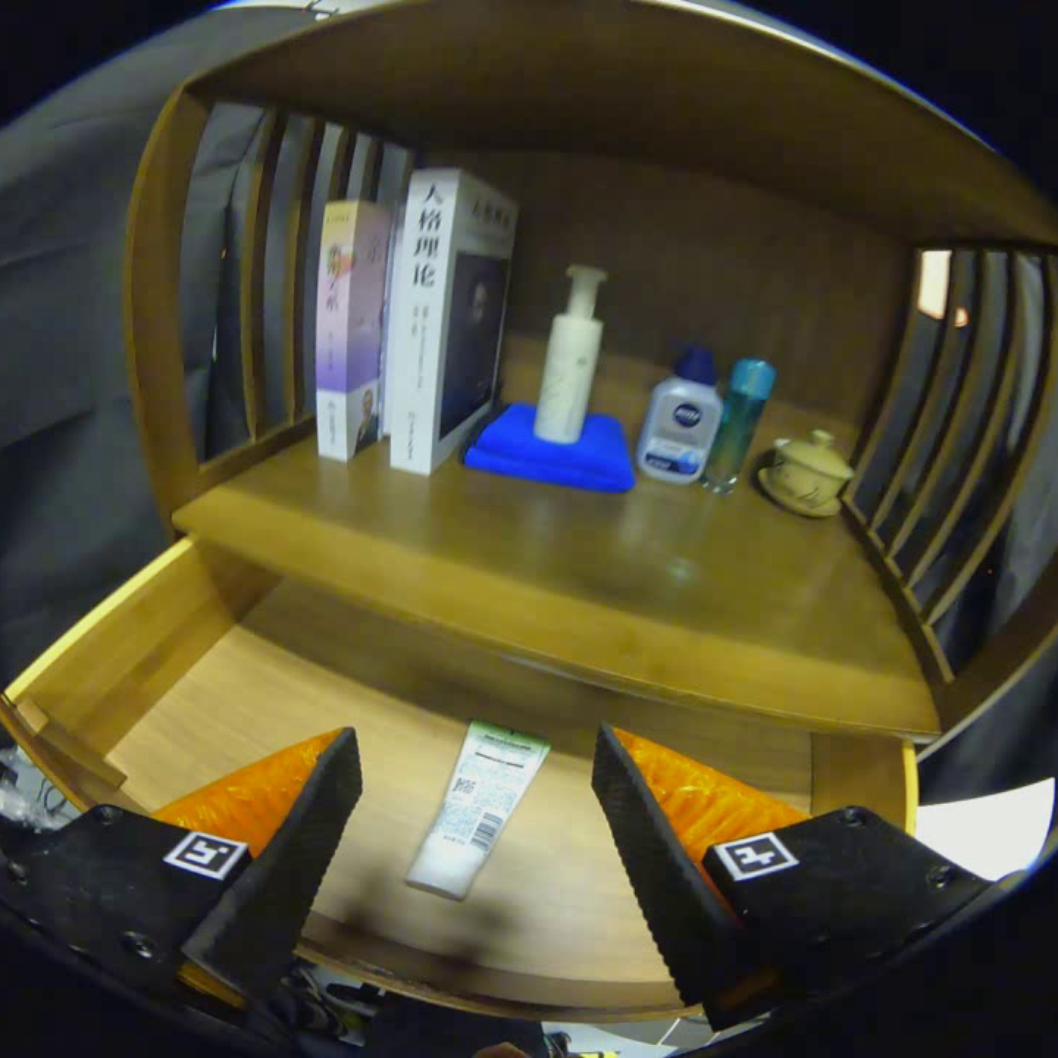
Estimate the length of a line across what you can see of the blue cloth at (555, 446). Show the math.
Real span ≈ 12.2 cm
Opposite edges: (479, 437), (629, 456)
Span in pixels = √((629 − 479)² + (456 − 437)²) = 151 px
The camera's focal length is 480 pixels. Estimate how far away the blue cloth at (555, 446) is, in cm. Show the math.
Distance from the camera = focal length × real span / span in pixels = 480 × 12.2 / 151 = 38.8 cm
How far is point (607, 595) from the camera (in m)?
0.263
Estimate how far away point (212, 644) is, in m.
0.317
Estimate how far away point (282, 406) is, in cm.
35.9
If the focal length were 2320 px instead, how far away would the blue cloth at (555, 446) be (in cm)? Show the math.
Distance from the camera = focal length × real span / span in pixels = 2320 × 12.2 / 151 = 187.4 cm
